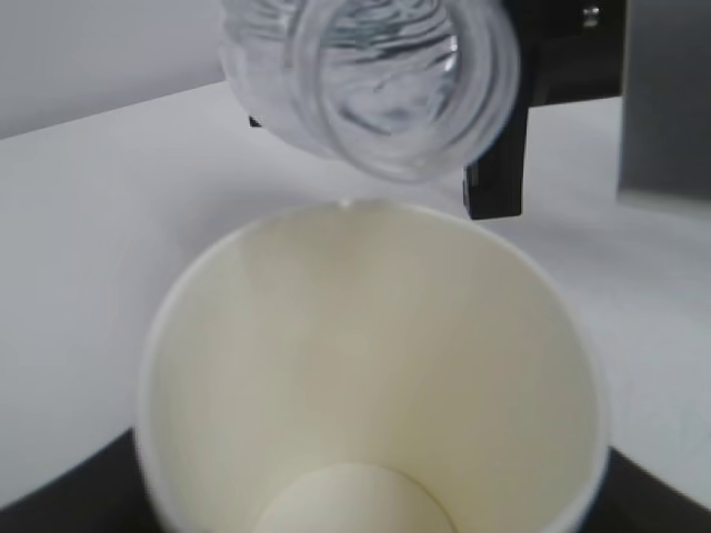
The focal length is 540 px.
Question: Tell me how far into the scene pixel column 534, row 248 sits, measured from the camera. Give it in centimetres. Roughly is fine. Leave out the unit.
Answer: 29

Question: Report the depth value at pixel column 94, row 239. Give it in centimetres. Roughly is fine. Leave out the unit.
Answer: 27

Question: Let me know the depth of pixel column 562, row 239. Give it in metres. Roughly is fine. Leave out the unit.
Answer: 0.30

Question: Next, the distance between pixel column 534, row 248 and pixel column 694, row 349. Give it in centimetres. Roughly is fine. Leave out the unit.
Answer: 9

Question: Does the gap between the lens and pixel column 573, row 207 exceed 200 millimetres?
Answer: Yes

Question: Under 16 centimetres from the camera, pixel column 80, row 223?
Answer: No

